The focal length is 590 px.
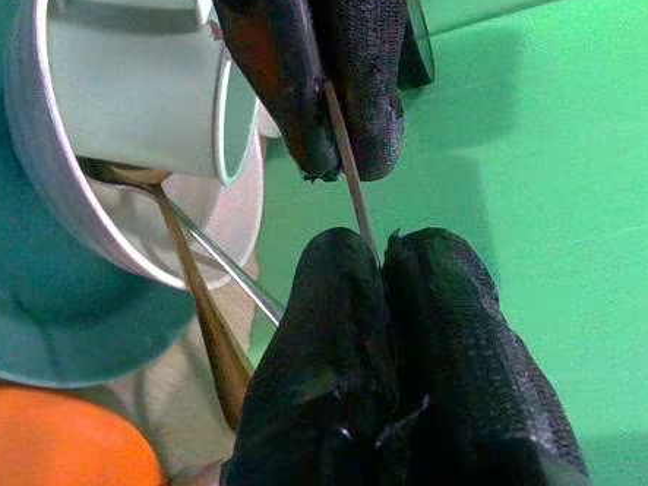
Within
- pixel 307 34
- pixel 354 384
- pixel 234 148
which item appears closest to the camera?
pixel 354 384

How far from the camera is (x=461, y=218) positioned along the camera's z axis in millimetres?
389

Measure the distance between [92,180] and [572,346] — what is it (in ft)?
0.84

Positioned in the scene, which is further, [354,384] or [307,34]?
[307,34]

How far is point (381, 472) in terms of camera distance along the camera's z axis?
0.07 metres

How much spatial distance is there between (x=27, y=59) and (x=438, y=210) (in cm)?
27.6

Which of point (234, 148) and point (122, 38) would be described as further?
point (234, 148)

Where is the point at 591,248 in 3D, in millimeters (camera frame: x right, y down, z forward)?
(157, 3, 345)

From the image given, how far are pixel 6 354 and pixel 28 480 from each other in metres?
0.06

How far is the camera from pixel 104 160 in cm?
23.5

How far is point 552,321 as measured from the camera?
33.2cm

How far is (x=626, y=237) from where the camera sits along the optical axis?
33.9cm

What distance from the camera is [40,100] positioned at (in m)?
0.18

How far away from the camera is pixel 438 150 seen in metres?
0.42

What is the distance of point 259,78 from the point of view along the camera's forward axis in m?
0.11

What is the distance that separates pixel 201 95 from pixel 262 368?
15.9 cm

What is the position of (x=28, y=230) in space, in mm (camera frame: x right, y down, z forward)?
(-117, -5, 237)
